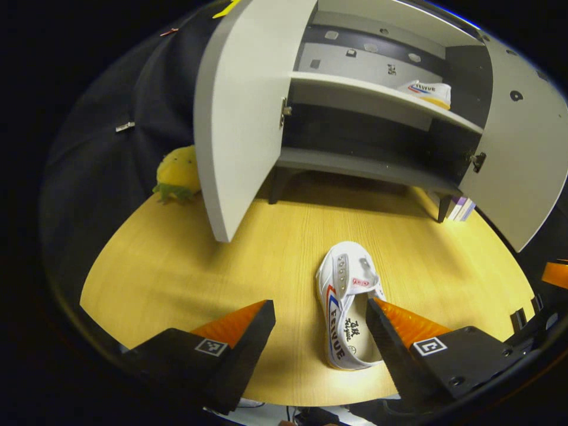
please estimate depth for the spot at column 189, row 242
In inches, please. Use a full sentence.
The estimated depth of the spot at column 189, row 242 from the camera is 12.6 inches.
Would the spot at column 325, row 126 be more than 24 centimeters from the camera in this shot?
yes
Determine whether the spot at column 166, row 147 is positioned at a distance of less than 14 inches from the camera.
no
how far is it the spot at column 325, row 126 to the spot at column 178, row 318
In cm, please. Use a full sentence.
The distance of the spot at column 325, row 126 from the spot at column 178, row 318 is about 63.7 centimeters.
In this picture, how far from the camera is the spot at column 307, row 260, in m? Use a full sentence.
The spot at column 307, row 260 lies at roughly 0.305 meters from the camera.
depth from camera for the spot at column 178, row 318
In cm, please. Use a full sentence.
In camera coordinates, the spot at column 178, row 318 has a depth of 20.1 centimeters.
